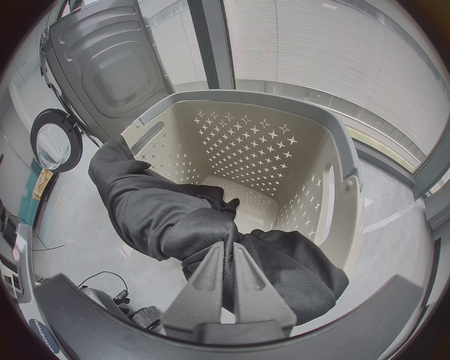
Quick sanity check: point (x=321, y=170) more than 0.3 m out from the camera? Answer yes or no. No.
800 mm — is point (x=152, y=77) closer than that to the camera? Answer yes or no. Yes.
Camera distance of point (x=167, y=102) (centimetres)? ~25.4 cm.
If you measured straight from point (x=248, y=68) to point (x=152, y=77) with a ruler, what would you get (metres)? ~0.445 m.
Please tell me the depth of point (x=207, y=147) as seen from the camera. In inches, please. ~14.9 in.
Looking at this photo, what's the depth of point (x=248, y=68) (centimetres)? ~46.6 cm.
